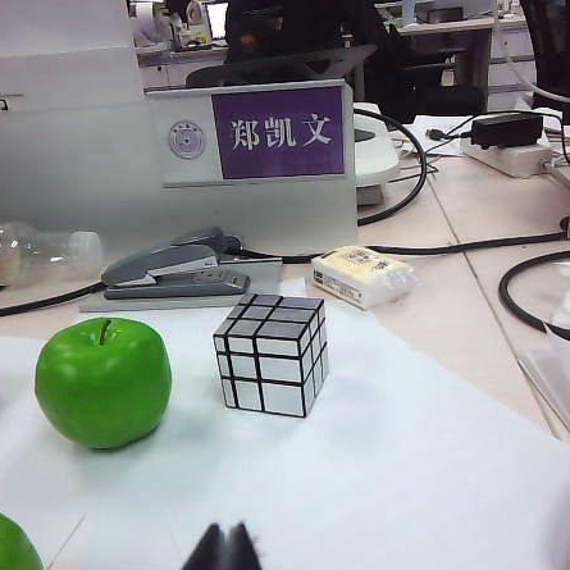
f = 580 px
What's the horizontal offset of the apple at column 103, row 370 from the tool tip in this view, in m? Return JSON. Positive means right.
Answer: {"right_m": -0.098}
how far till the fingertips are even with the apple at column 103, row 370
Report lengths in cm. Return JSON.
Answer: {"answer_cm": 20.4}
